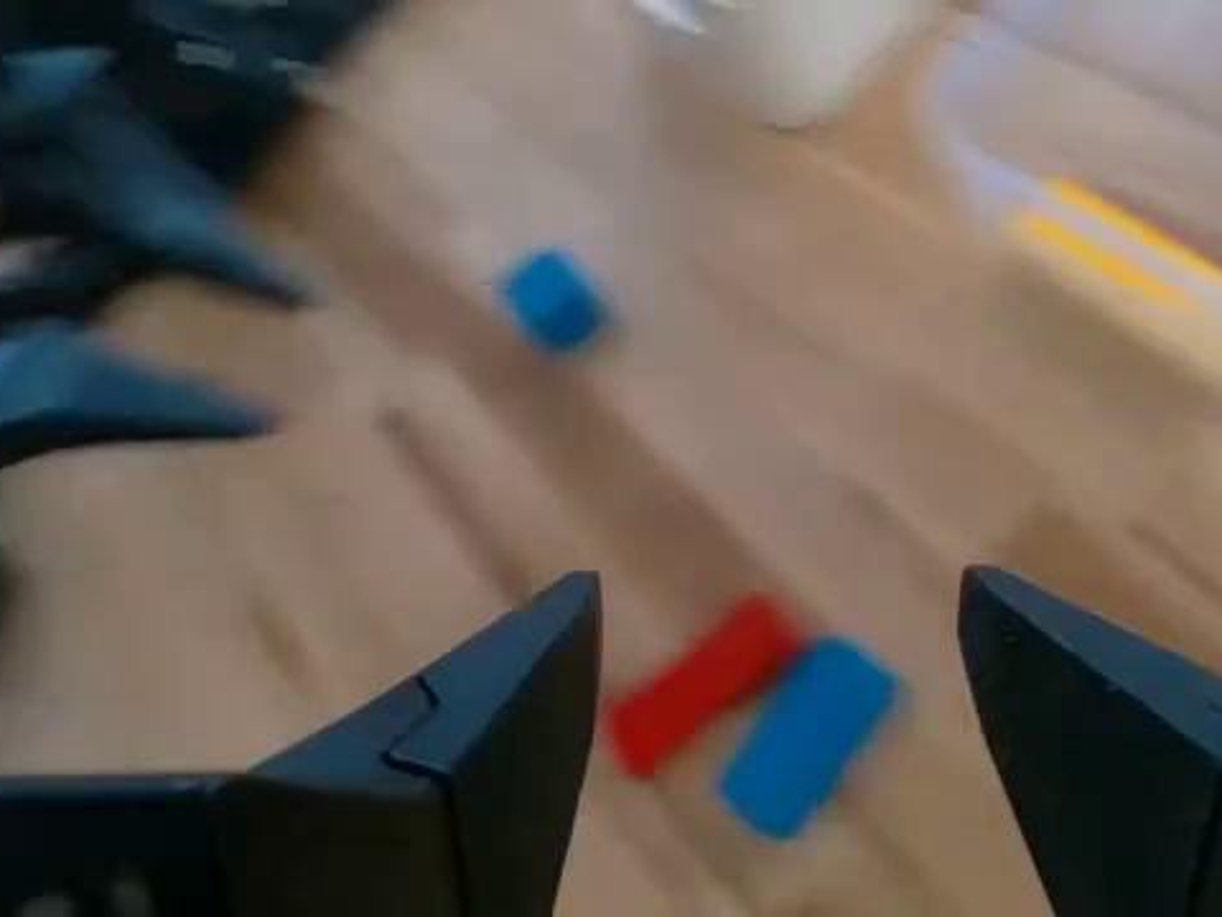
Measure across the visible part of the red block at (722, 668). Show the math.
True size ≈ 7.5 cm
Endpoints: (617, 755), (785, 618)
Apparent size = sqrt((785 - 617)^2 + (755 - 618)^2) = 217 px
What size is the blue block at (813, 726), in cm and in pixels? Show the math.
True size ≈ 6.2 cm
Endpoints: (748, 821), (864, 654)
Apparent size = sqrt((864 - 748)^2 + (821 - 654)^2) = 203 px
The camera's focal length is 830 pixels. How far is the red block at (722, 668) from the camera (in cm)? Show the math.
Depth = focal length * true size / apparent size = 830 * 7.5 / 217 = 28.7 cm
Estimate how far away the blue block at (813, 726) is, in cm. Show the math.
Depth = focal length * true size / apparent size = 830 * 6.2 / 203 = 25.3 cm
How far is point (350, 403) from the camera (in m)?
0.404
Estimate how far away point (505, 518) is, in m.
0.351
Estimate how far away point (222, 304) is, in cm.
46.5
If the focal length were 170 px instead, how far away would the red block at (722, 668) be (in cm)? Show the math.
Depth = focal length * true size / apparent size = 170 * 7.5 / 217 = 5.9 cm
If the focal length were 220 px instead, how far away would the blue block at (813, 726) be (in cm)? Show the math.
Depth = focal length * true size / apparent size = 220 * 6.2 / 203 = 6.7 cm
